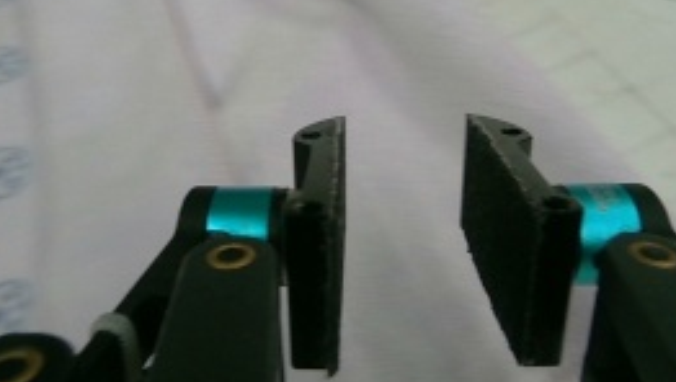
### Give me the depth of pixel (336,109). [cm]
19 cm

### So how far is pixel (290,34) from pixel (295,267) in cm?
15 cm

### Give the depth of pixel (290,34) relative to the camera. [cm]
21 cm

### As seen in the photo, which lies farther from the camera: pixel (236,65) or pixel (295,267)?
Pixel (236,65)

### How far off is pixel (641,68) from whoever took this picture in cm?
18 cm

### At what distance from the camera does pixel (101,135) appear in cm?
20 cm

